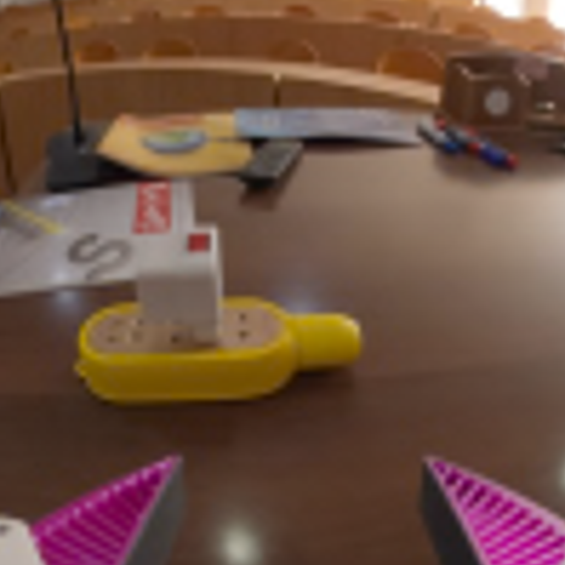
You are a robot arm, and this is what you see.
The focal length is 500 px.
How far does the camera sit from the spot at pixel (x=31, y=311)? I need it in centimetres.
37.9 centimetres
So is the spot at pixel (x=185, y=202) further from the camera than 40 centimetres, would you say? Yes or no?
Yes
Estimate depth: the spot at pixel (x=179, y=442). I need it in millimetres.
277 millimetres
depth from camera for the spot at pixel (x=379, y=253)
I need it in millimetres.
456 millimetres
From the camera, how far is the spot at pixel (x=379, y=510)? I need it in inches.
9.4 inches
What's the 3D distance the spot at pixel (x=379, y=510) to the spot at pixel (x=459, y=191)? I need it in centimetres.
44.8 centimetres
